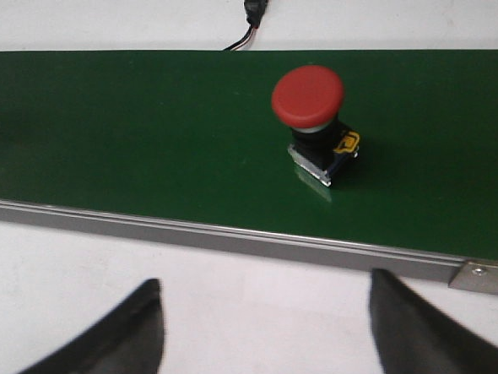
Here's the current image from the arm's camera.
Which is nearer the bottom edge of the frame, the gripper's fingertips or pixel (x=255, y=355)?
Pixel (x=255, y=355)
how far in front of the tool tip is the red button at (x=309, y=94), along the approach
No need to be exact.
109 millimeters
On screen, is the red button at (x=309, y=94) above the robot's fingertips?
Yes
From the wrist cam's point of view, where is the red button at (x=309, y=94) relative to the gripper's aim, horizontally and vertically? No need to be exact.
Right by 19 millimeters, up by 44 millimeters
